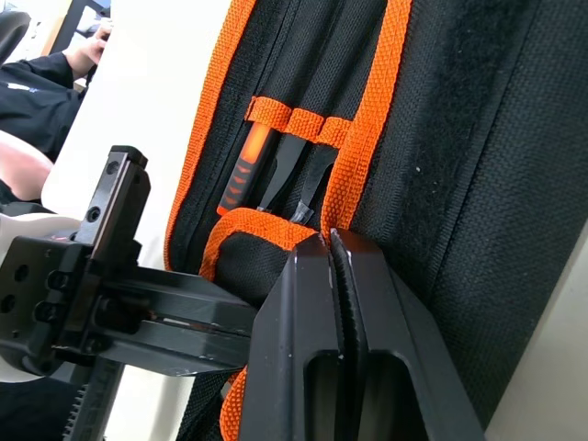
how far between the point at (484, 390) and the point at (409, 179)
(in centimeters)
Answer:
5.0 cm
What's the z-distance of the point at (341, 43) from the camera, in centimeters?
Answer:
11.8 cm
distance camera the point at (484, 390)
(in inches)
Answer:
3.1 in
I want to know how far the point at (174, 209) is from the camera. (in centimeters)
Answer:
15.4 cm
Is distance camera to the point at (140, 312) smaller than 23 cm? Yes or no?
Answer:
yes
